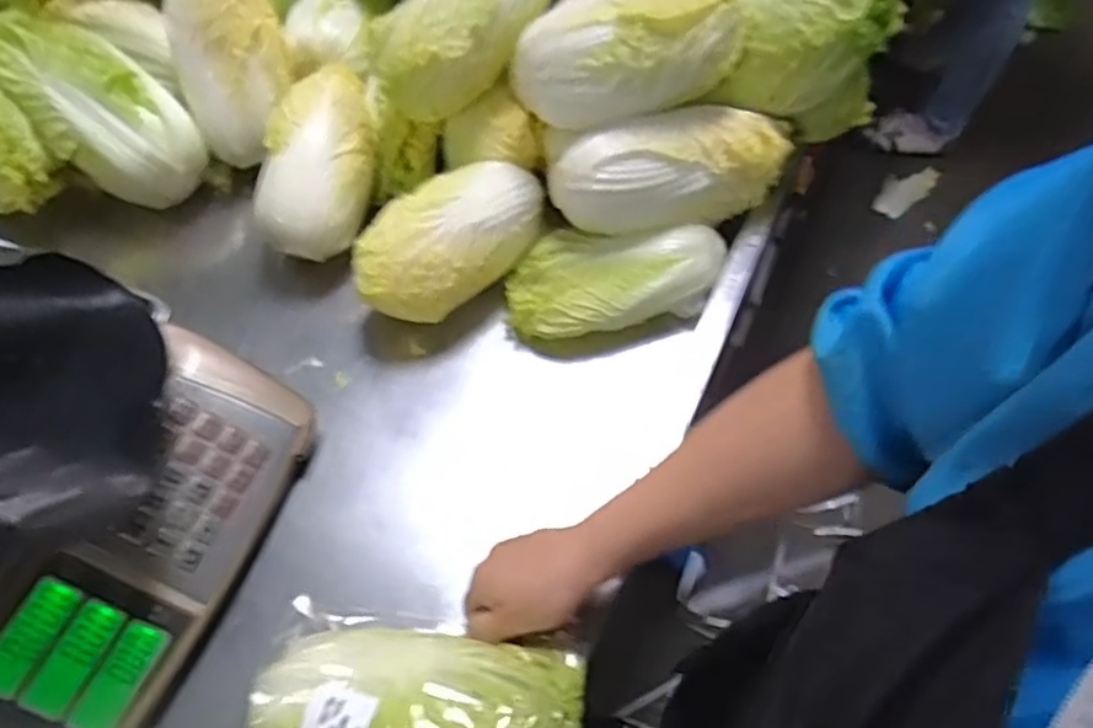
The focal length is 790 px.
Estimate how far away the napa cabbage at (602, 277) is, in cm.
66.2
